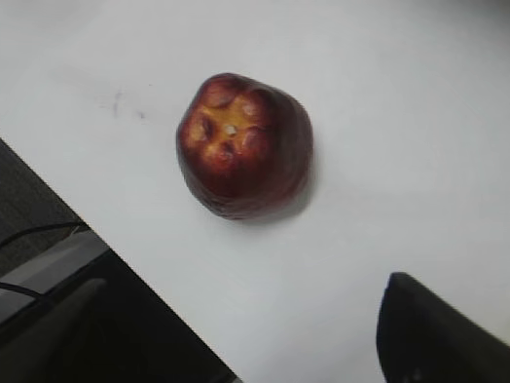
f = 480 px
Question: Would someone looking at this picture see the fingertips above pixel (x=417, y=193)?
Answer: no

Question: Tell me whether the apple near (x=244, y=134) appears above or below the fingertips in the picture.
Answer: above

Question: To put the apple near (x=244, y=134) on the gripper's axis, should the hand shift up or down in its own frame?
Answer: up

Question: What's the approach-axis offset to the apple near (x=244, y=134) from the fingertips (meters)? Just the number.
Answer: 0.099

